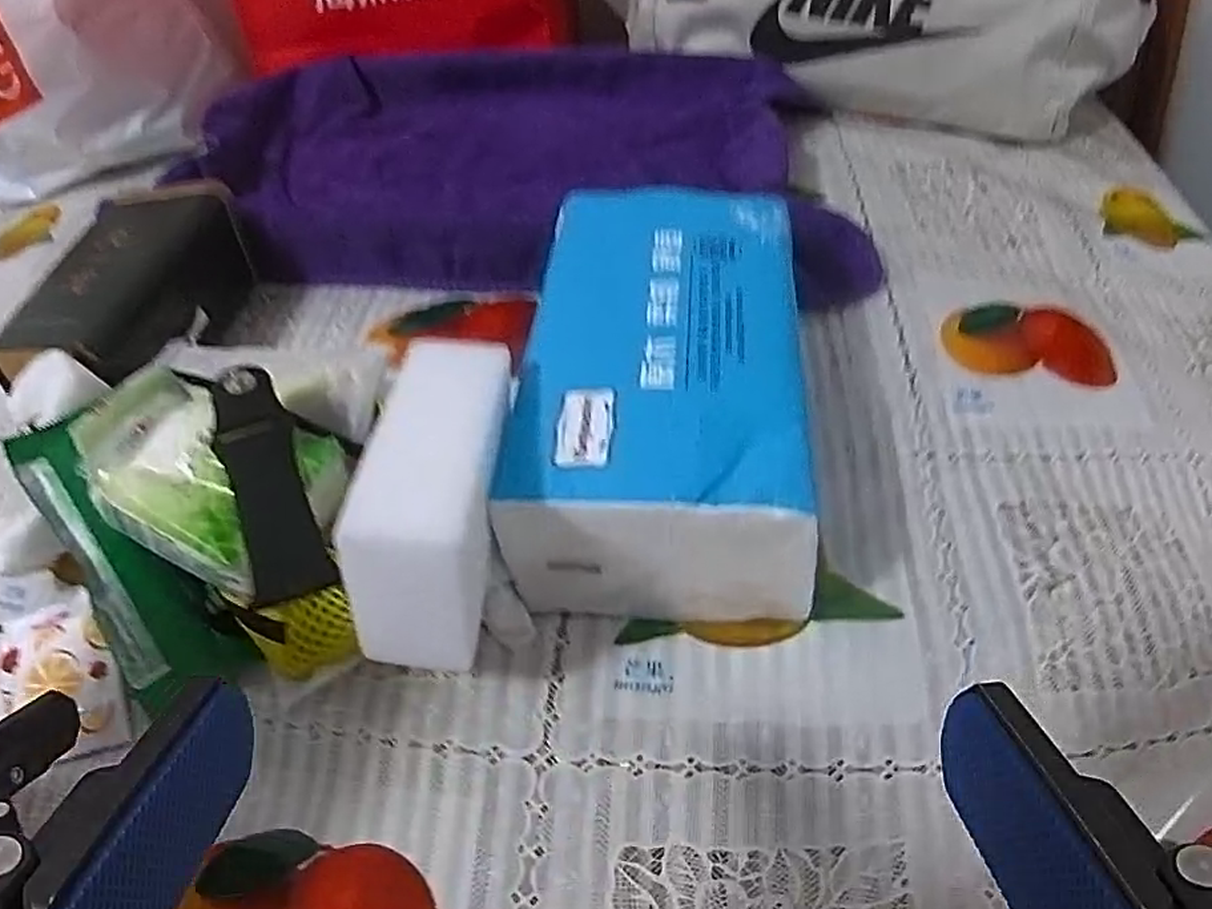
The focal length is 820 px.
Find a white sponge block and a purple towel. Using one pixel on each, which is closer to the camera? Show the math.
White sponge block: pixel (413, 533), depth ≈ 18.2 cm
Purple towel: pixel (427, 172), depth ≈ 44.4 cm
Depths: 18.2 < 44.4
Answer: white sponge block
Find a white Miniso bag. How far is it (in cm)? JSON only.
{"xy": [64, 57], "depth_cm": 41.6}
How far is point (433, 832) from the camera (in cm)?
20.6
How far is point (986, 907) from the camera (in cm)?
17.4
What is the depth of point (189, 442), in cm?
23.5
